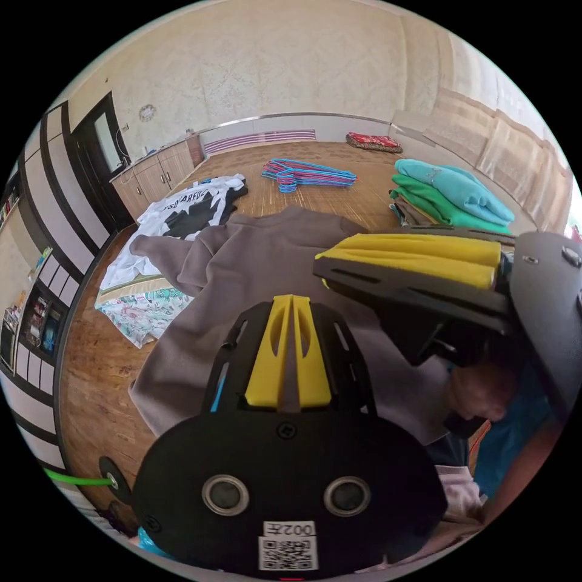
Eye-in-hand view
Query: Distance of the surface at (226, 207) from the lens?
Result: ~0.580 m
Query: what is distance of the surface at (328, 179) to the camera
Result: ~0.642 m
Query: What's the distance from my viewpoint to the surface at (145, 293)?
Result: ~0.410 m
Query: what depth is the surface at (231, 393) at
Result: ~0.061 m
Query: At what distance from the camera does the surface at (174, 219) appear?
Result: ~0.575 m
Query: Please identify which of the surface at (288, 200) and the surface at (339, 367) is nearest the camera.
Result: The surface at (339, 367)
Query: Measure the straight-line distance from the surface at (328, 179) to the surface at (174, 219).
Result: ~0.683 m
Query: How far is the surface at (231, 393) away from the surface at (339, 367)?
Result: ~0.048 m
